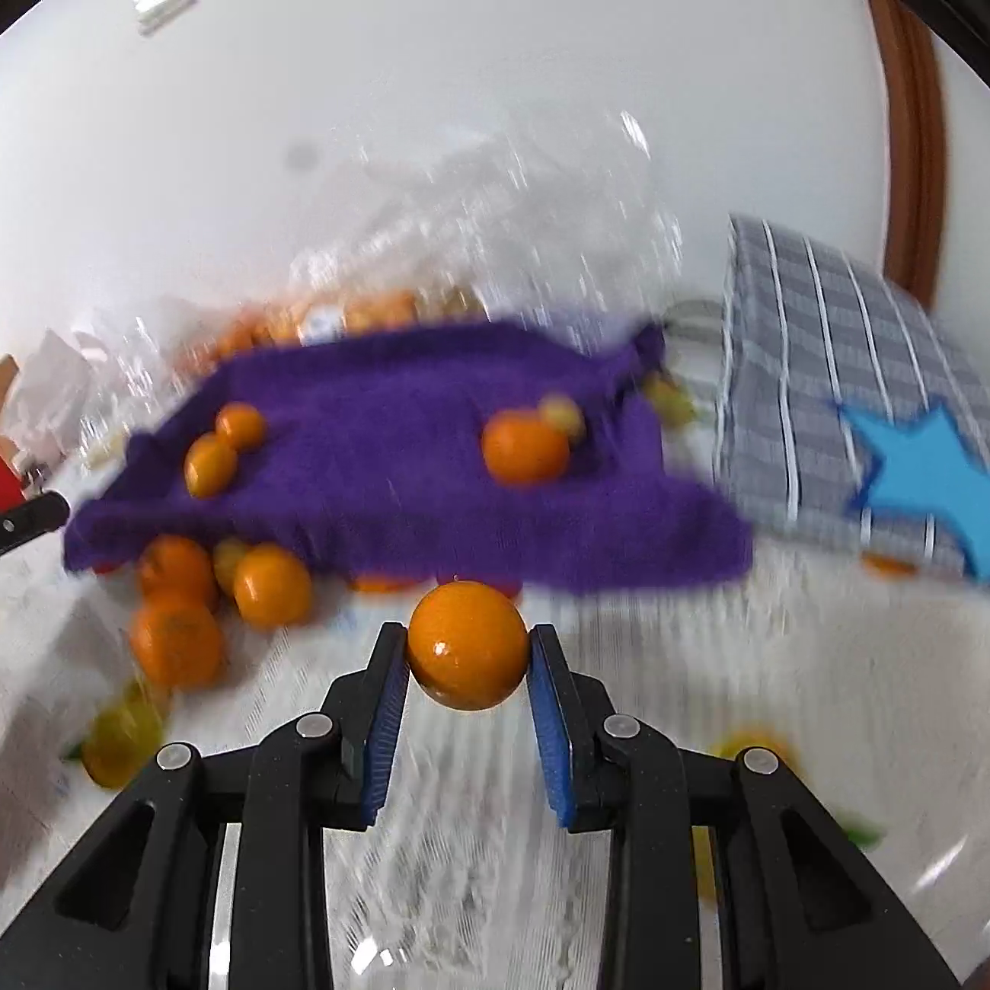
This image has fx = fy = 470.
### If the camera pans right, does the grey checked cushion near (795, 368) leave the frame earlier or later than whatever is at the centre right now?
later

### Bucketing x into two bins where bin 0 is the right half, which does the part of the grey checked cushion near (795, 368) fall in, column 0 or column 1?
column 0

